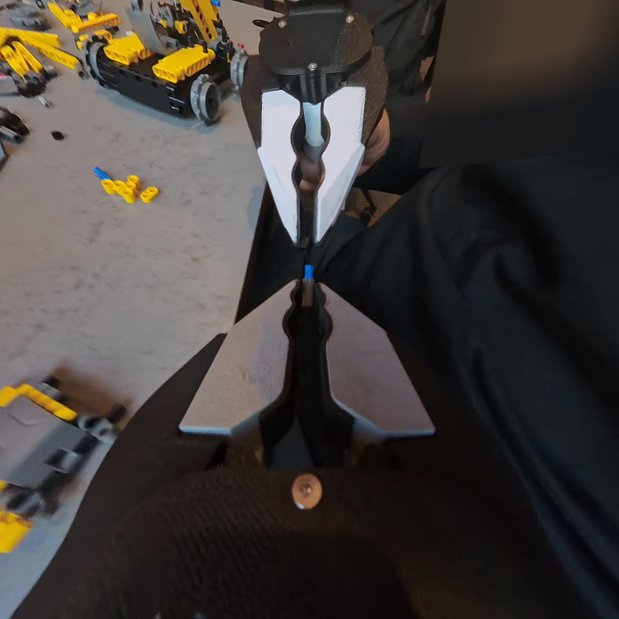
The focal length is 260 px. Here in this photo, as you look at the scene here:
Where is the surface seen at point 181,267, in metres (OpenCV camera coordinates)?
(-0.092, -0.030, 0.186)

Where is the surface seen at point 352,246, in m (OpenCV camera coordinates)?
(0.039, -0.058, 0.239)

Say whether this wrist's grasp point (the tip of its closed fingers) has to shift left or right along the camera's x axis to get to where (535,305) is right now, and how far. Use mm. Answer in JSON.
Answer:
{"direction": "right", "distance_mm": 97}

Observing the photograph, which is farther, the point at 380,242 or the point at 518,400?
the point at 380,242

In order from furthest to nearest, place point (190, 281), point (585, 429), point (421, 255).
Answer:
point (190, 281) > point (421, 255) > point (585, 429)

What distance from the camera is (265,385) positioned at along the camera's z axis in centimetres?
7.6

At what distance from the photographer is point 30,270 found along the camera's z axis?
0.166 metres

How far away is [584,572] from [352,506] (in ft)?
0.384

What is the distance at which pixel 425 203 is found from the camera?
0.175 m

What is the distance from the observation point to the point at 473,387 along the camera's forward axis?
0.384 ft

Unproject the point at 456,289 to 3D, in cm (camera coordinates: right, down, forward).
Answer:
(7.7, -1.1, 13.7)

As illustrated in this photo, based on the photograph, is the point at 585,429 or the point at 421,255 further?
the point at 421,255

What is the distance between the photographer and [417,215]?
0.563ft

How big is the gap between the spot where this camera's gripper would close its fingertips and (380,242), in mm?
78

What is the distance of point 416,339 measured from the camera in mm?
144

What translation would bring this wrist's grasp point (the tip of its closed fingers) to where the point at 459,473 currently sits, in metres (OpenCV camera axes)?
(0.033, 0.050, -0.096)

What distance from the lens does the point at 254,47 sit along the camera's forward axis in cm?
38.6

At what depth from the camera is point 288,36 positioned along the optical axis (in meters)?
0.169

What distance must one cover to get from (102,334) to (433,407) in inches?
7.02

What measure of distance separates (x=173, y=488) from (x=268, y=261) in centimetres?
17.7

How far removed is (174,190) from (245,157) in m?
0.081

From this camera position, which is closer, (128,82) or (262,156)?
(262,156)

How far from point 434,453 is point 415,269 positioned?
11.9cm

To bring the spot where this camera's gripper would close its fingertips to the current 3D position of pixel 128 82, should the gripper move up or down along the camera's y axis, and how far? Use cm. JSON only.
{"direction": "up", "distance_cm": 20.2}

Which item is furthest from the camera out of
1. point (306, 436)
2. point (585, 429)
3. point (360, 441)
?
point (306, 436)

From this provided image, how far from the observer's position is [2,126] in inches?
8.33

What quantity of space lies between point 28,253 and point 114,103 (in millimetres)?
197
